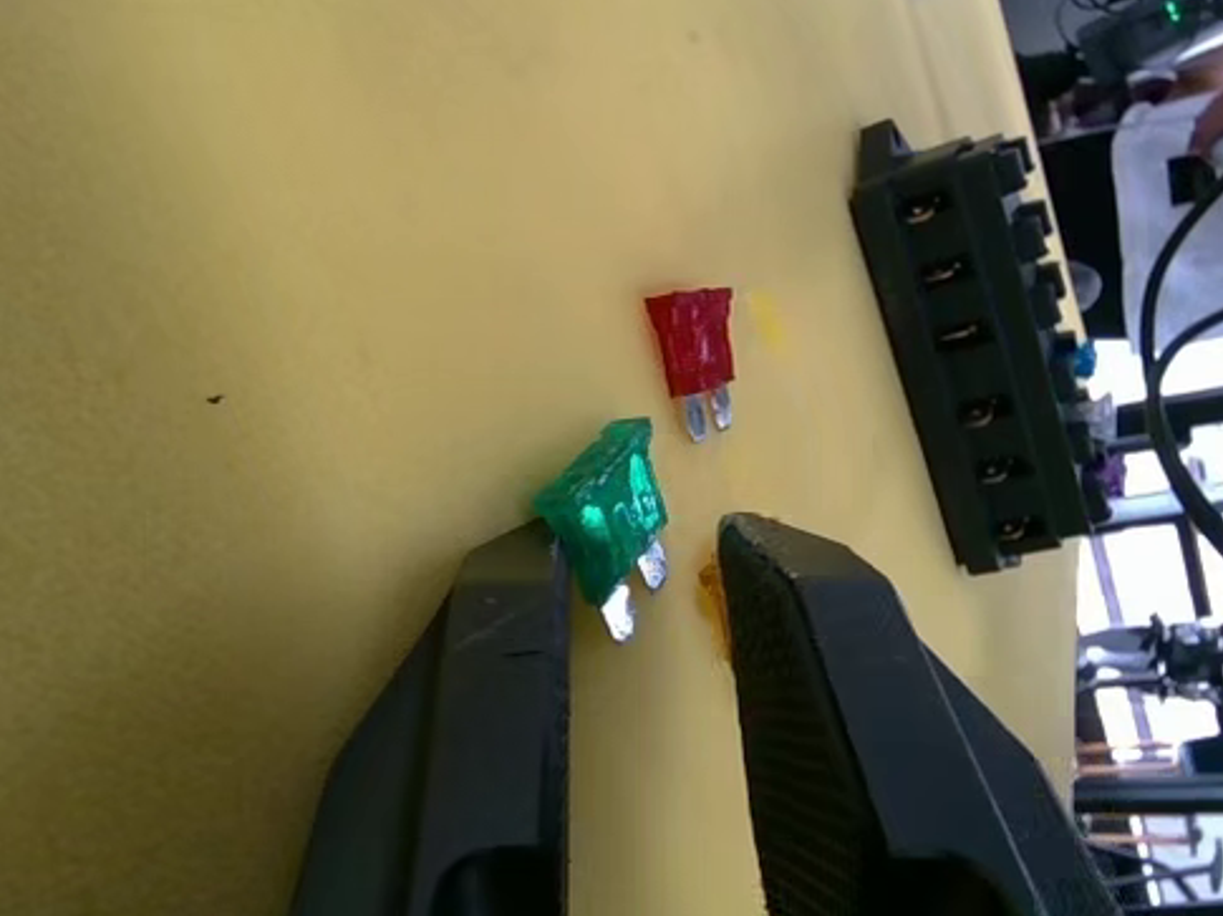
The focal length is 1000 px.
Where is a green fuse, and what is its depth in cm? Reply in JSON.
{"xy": [601, 510], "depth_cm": 10.0}
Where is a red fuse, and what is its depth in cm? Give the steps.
Position in the image: (692, 341)
Edges: (687, 291), (711, 433)
Size in pixels = sqrt((711 - 687)^2 + (433 - 291)^2) = 144 px
Real size ≈ 2.0 cm
Distance = focal length * real size / size in pixels = 1000 * 2.0 / 144 = 13.9 cm
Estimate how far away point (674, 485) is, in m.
0.13
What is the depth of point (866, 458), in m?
0.20
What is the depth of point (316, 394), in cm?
8.3
